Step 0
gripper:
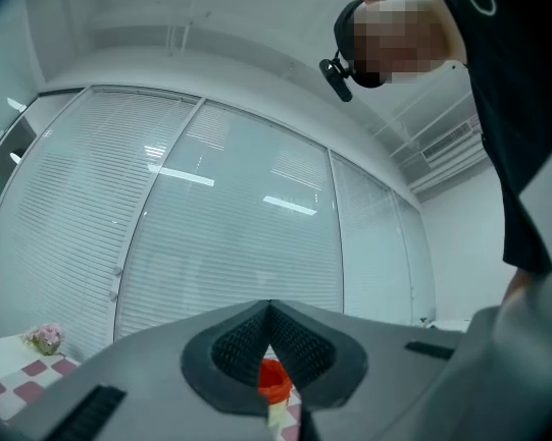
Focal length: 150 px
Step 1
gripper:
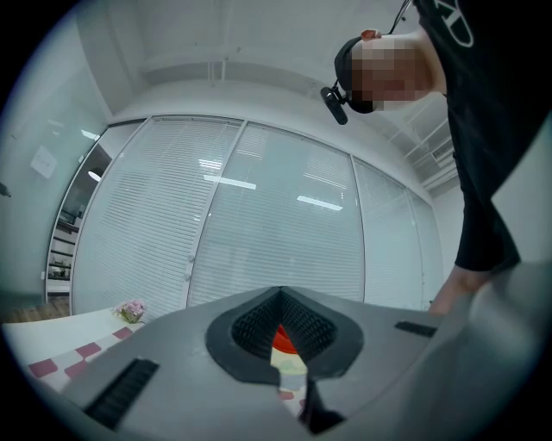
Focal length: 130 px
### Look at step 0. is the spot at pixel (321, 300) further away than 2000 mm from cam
no

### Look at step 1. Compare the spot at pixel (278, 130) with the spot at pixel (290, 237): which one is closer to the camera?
the spot at pixel (290, 237)

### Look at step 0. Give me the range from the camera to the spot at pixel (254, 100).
around 1129 mm

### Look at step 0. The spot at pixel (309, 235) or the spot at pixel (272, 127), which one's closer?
the spot at pixel (309, 235)

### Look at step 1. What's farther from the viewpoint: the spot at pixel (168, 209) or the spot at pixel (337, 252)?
the spot at pixel (337, 252)

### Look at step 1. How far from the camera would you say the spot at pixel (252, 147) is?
around 941 mm

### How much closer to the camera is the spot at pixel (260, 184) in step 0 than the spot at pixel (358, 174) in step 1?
302 mm

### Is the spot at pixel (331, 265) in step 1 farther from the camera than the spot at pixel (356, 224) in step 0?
no

